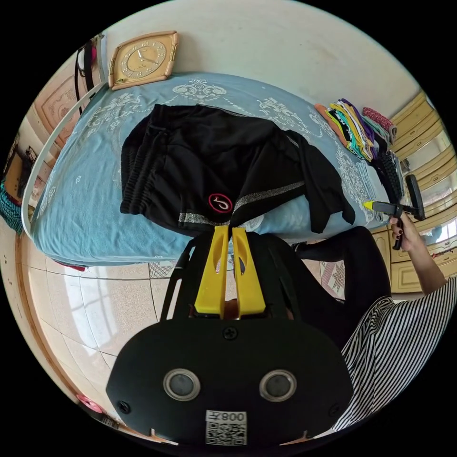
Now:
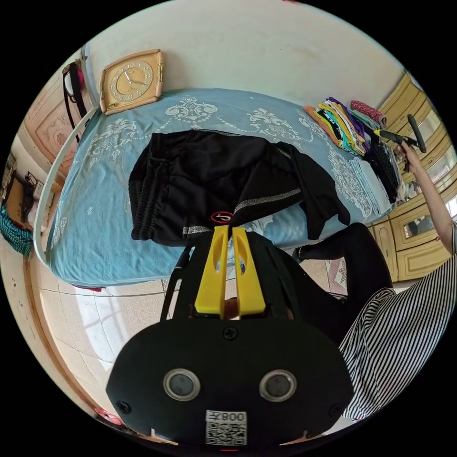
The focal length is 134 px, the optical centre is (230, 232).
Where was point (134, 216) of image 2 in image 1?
[124, 186]
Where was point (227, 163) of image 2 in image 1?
[231, 140]
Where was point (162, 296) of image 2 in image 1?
[147, 283]
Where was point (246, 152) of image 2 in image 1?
[253, 132]
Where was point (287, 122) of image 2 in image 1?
[297, 115]
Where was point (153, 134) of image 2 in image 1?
[157, 105]
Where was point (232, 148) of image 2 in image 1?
[237, 127]
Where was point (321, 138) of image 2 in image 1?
[329, 136]
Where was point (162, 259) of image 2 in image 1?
[144, 235]
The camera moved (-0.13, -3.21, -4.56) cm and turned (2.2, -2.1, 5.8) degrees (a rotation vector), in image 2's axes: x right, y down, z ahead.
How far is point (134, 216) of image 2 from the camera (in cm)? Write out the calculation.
In image 1: (124, 186)
Lens distortion: too large to triangulate
Depth ≈ 28.9 cm
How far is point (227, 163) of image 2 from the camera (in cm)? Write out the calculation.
In image 1: (231, 140)
Lens distortion: too large to triangulate
Depth ≈ 36.1 cm
